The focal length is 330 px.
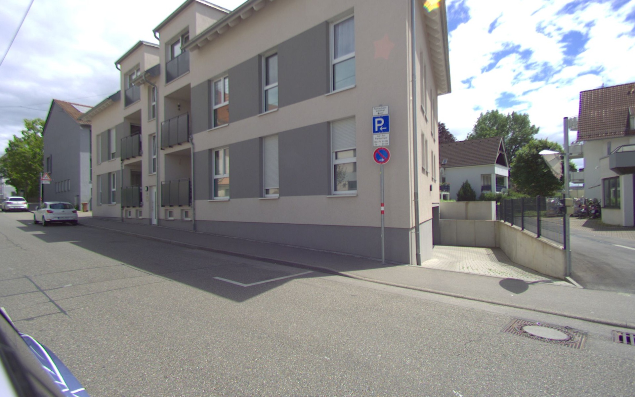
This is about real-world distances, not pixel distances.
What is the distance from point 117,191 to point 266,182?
48.0ft

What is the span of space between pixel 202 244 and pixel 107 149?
16082 millimetres

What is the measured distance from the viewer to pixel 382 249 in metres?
8.38

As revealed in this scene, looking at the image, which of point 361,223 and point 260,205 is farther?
point 260,205

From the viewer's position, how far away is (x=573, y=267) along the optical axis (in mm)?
6440

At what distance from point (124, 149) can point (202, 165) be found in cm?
941

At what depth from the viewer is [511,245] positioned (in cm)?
1359

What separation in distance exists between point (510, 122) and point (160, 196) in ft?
217

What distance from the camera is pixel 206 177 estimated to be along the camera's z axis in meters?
14.1

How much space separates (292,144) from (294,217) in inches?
89.7

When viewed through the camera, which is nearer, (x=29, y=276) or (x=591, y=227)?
(x=29, y=276)

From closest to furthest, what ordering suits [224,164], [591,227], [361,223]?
[361,223]
[224,164]
[591,227]

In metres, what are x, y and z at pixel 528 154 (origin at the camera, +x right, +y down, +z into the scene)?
(26.52, -5.14, 40.58)

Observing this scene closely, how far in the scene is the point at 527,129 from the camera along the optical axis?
61.9 meters

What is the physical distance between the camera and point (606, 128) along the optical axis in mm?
30207

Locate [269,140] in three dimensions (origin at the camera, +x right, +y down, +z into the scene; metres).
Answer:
(-1.51, -1.96, 11.62)

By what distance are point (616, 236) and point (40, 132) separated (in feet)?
235

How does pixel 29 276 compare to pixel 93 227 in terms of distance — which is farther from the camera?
pixel 93 227

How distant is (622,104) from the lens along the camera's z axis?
31171 mm

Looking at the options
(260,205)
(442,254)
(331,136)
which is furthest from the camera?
(442,254)

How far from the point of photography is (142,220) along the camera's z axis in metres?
18.7

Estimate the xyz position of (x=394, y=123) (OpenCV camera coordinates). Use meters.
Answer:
(2.01, -1.76, 8.13)

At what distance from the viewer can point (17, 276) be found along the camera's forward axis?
22.1ft
